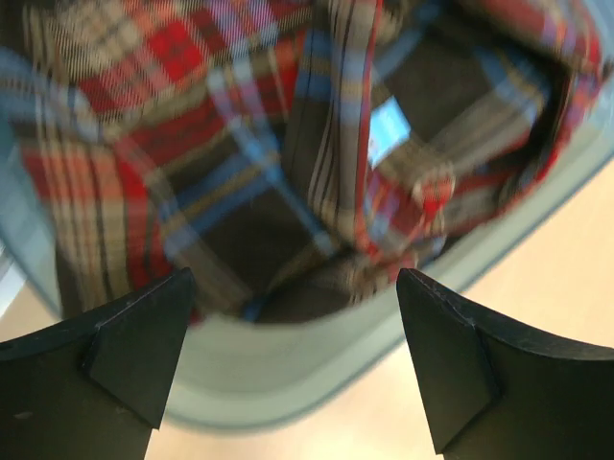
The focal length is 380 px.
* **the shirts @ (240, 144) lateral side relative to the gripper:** Left
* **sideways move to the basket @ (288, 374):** Left 0.5 centimeters
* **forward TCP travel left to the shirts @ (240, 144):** 5.6 centimeters
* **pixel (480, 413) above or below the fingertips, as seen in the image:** Below
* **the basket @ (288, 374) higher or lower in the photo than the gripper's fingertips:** Lower
